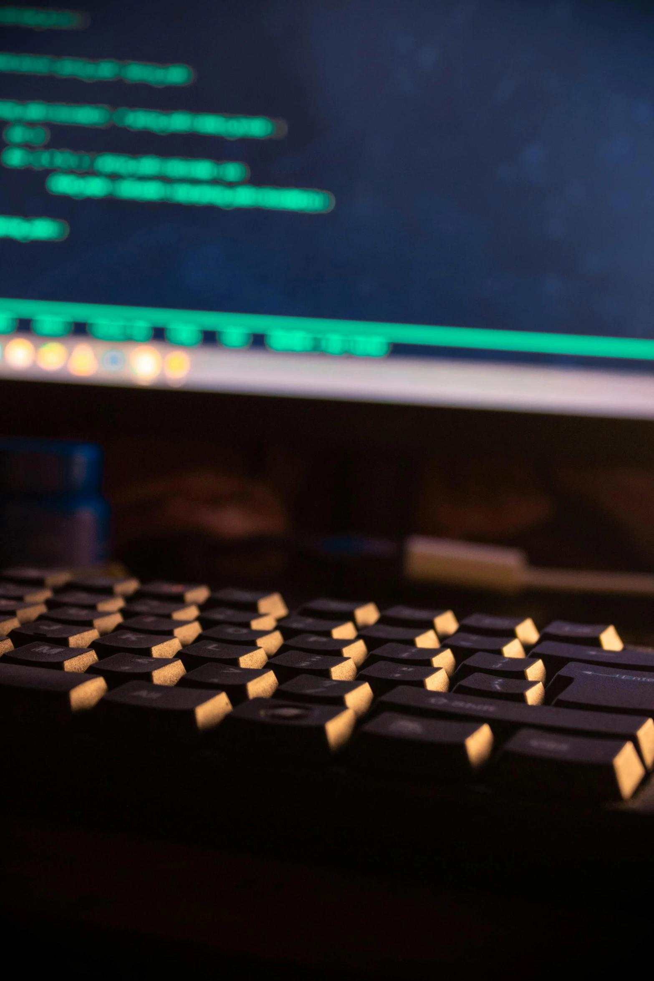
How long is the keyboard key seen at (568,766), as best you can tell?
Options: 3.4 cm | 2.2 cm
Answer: 2.2 cm
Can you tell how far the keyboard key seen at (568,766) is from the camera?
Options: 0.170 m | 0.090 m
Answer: 0.170 m
